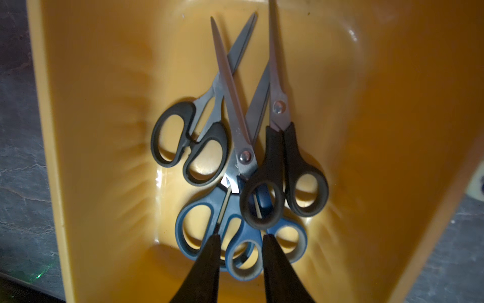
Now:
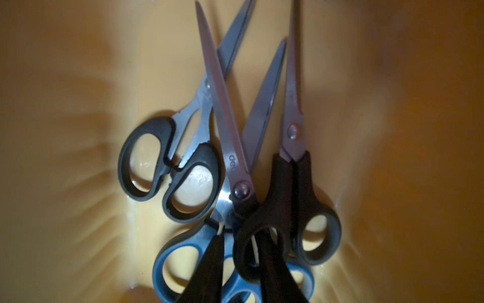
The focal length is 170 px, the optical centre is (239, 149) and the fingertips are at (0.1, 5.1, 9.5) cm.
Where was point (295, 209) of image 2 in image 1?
[286, 171]
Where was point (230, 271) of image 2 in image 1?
[237, 227]
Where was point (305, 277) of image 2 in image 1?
[299, 235]
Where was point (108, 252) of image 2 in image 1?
[140, 209]
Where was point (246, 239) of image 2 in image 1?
[248, 193]
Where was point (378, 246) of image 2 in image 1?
[356, 206]
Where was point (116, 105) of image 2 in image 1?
[152, 92]
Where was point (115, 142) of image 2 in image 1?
[150, 121]
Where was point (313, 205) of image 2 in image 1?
[301, 165]
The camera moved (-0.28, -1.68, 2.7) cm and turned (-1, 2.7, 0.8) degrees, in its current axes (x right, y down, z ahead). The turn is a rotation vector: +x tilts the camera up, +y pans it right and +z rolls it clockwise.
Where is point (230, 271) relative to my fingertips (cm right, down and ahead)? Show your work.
Match in image 1: (237, 227)
Lens distortion: small
Corrected for the turn = (237, 227) rotated by (1, -2.7, -0.8) degrees = (230, 224)
Shift in y = 224 - 271 = -47 px
Pixels from centre = 224 - 149 = 75 px
Depth = (focal length * move down - pixels from centre * move ahead) / shift = (170 * (-1.68) - 75 * 2.7) / (-47) = (-285.6 - 202.5) / (-47) = -488.1 / (-47) = 10.4 cm
Right of the camera ≈ -0.5 cm
Down from the camera ≈ 7.0 cm
Offset = (right, down, depth) - fingertips = (-0.5, 7.0, 10.4) - (0.1, 5.1, 9.5) = (-0.6, 1.9, 0.9) cm
Between the fingers? no
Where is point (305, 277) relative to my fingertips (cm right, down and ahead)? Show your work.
Match in image 1: (299, 235)
Lens distortion: small
Corrected for the turn = (299, 235) rotated by (1, -2.7, -0.8) degrees = (291, 229)
Shift in y = 229 - 277 = -48 px
Pixels from centre = 229 - 149 = 80 px
Depth = (focal length * move down - pixels from centre * move ahead) / shift = (170 * (-1.68) - 80 * 2.7) / (-48) = (-285.6 - 216) / (-48) = -501.6 / (-48) = 10.5 cm
Right of the camera ≈ 4.1 cm
Down from the camera ≈ 7.4 cm
Offset = (right, down, depth) - fingertips = (4.1, 7.4, 10.5) - (0.1, 5.1, 9.5) = (4.0, 2.3, 1.0) cm
Between the fingers? no
